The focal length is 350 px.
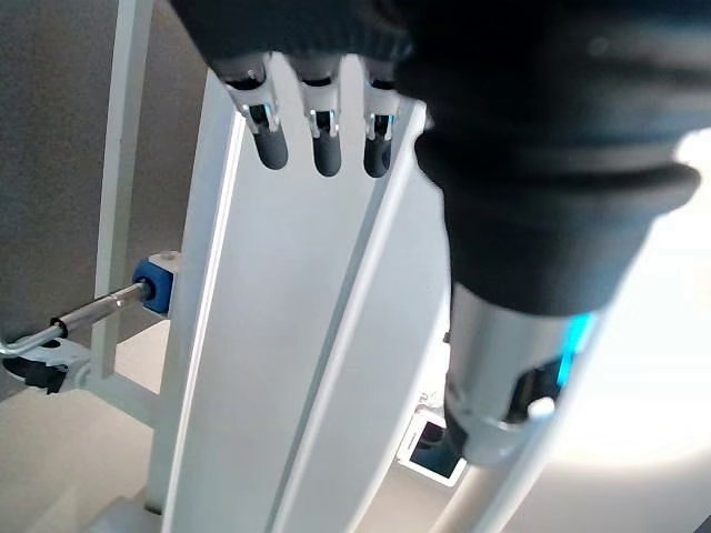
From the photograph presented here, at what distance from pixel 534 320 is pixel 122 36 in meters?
0.581

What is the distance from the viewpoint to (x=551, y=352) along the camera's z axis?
7.2 centimetres

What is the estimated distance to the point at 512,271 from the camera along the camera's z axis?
2.47 inches

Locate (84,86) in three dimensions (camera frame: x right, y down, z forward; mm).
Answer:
(-396, -287, 491)

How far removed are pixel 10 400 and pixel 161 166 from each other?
1.462ft

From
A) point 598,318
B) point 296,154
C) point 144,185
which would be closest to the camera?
point 598,318

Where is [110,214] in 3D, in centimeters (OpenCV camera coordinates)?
(-35.4, -10.1, 48.8)

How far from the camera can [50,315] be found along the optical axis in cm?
56.2

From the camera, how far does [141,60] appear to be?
443 mm

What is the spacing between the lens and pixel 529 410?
8.2 centimetres

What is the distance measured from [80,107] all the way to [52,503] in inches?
28.63

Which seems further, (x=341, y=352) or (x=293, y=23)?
(x=341, y=352)

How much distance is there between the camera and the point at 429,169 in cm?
6.5

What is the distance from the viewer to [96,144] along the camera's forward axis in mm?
530

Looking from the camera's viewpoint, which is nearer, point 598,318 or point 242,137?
point 598,318

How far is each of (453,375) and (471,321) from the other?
20 millimetres

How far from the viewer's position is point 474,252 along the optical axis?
66 millimetres

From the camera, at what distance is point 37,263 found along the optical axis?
1.698 ft

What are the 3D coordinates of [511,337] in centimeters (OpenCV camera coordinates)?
(3.1, 1.0, 7.1)

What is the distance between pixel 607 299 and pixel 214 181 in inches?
12.35

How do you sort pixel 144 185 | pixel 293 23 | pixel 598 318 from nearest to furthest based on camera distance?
pixel 293 23, pixel 598 318, pixel 144 185

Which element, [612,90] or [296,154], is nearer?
[612,90]

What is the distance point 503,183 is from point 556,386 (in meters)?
0.053
